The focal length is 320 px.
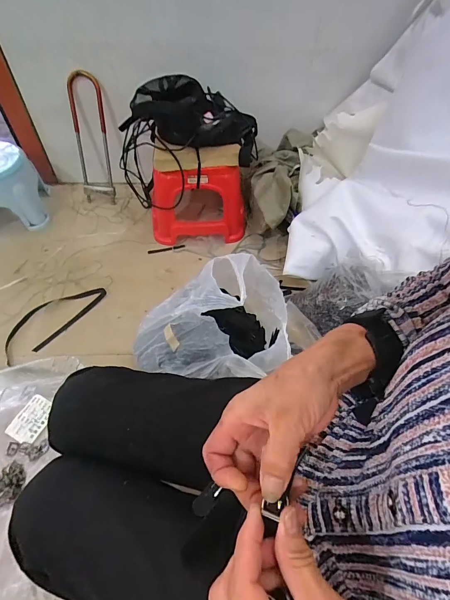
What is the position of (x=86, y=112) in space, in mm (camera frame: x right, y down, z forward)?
(-459, -619, 1067)

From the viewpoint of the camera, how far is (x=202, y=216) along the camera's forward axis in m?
1.273

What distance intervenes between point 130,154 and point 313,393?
105.6 centimetres

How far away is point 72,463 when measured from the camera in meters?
0.327

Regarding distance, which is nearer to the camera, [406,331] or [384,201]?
[406,331]

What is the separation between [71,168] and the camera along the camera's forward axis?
1217 mm

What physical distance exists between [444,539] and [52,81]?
1321 mm

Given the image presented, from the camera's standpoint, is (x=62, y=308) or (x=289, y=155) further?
(x=289, y=155)

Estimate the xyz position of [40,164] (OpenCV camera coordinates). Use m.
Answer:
(-0.699, -0.514, 1.225)

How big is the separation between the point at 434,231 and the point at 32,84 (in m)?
1.234

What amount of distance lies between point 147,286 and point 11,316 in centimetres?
38.5

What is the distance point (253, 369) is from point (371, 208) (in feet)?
2.038

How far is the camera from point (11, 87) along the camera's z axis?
1018 mm

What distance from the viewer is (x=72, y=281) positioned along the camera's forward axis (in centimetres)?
99.6

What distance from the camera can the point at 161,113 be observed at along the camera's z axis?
864 mm

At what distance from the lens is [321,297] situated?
2.757 ft

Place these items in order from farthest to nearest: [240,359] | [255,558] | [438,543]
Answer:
1. [240,359]
2. [255,558]
3. [438,543]

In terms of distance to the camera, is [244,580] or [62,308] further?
[62,308]

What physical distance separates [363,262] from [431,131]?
14.54 inches

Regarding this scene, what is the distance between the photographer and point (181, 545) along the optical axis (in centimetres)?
28.8

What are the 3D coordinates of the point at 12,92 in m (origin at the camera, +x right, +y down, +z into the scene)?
(-0.676, -0.662, 1.029)

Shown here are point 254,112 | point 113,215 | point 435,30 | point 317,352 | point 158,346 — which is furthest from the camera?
point 254,112

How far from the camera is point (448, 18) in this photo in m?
0.736
